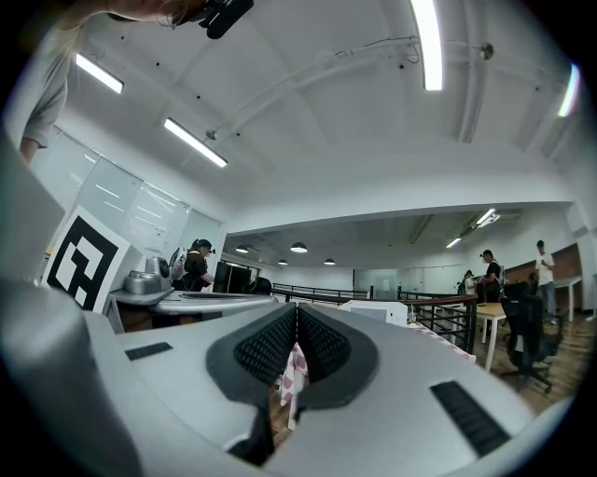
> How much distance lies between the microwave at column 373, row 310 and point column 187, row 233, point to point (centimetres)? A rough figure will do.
349 centimetres
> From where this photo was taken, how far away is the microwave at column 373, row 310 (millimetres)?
934 millimetres
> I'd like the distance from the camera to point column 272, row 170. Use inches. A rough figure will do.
133 inches
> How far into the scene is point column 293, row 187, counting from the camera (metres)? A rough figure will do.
2.86 metres
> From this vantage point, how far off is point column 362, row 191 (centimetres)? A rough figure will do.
206 centimetres
